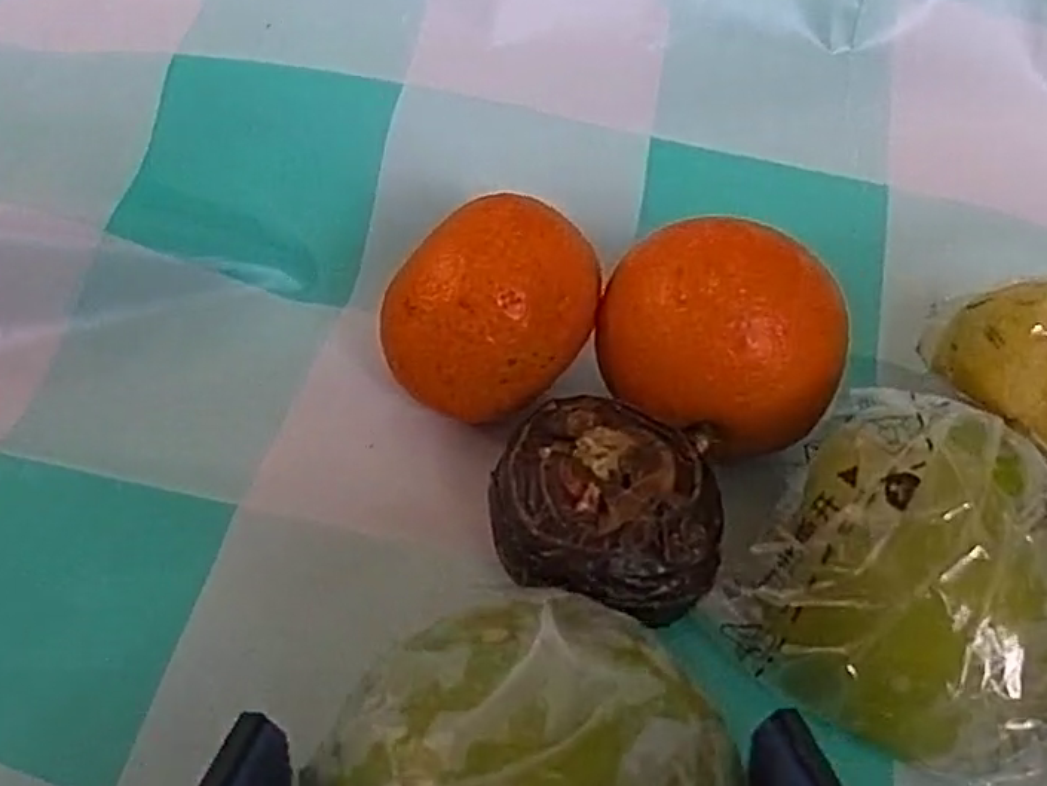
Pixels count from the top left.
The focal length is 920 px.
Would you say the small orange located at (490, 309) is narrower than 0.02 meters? no
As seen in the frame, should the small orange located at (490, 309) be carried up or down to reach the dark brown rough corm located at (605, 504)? down
